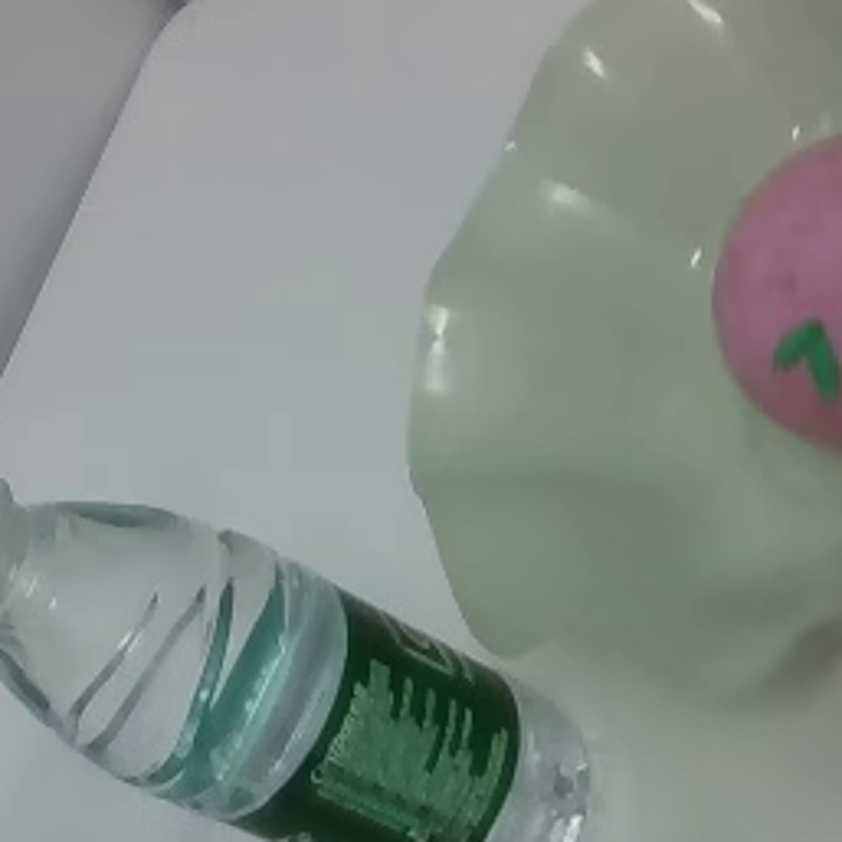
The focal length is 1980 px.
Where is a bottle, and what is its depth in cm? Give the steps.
Location: (194, 660)
Endpoints: (164, 798), (275, 554)
Size in the image = √((275 - 164)² + (798 - 554)²) = 268 px
True size ≈ 5.8 cm
Depth = focal length · true size / size in the image = 1980 · 5.8 / 268 = 42.9 cm
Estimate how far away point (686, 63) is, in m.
0.493
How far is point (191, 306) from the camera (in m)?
0.753
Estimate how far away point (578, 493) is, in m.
0.473
